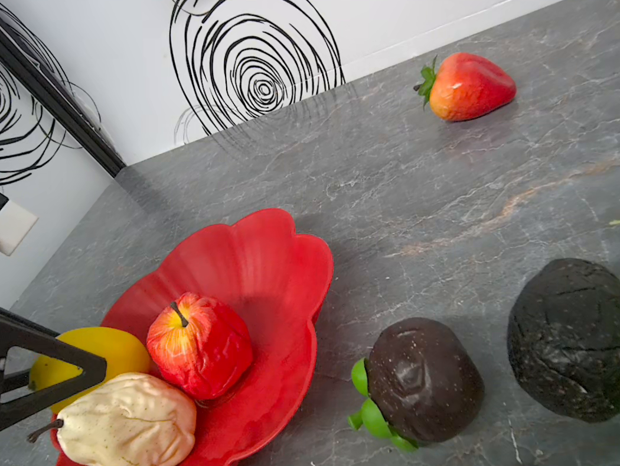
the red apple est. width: 7.2 cm
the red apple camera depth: 27.4 cm
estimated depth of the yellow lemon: 31.4 cm
